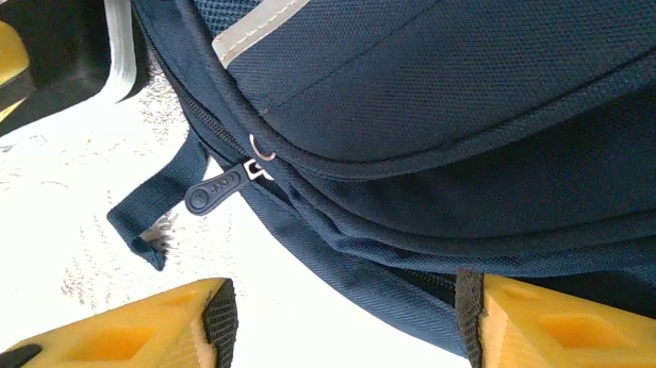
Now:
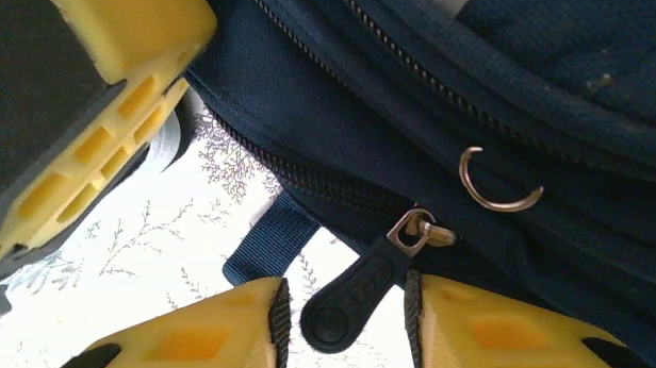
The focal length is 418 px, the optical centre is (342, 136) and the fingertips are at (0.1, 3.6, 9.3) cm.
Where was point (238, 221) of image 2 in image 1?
[157, 159]
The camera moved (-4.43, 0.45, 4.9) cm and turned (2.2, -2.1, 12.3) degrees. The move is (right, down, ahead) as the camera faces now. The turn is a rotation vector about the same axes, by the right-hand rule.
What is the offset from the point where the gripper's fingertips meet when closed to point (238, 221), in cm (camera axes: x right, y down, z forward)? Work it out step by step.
In image 1: (157, 159)
Lens distortion: small
With the camera's turn undone = (157, 159) rotated by (-2.2, 2.1, -12.3) degrees = (185, 211)
Disparity in x = 185 - 238 = -53 px
Pixels from centre = 185 - 342 = -157 px
Depth = (focal length * move right - pixels from centre * move ahead) / disparity = (418 * (-4.43) - (-157) * 4.9) / (-53) = (-1851.74 - (-769.3)) / (-53) = -1082.44 / (-53) = 20.4 cm
Right of the camera = (x - centre x) * depth / focal length = (238 - 342) * 20.4 / 418 = -5.1 cm
Down from the camera = (y - centre y) * depth / focal length = (221 - 136) * 20.4 / 418 = 4.1 cm
Offset = (right, down, depth) - fingertips = (-5.1, 4.1, 20.4) - (0.1, 3.6, 9.3) = (-5.2, 0.5, 11.1) cm
Would the fingertips close on that exact spot? no
